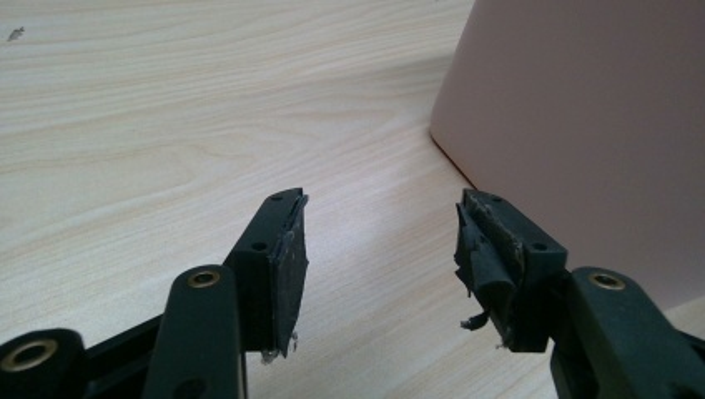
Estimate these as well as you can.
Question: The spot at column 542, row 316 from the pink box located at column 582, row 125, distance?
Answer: about 0.090 m

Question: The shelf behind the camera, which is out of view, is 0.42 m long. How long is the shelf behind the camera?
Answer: 0.42 m

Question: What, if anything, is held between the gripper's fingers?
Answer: The gripper isn't holding anything between its fingers.

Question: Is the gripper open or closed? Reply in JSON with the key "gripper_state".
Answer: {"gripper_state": "open"}

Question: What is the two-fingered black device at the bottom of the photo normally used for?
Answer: It is normally used for grasping and moving objects.

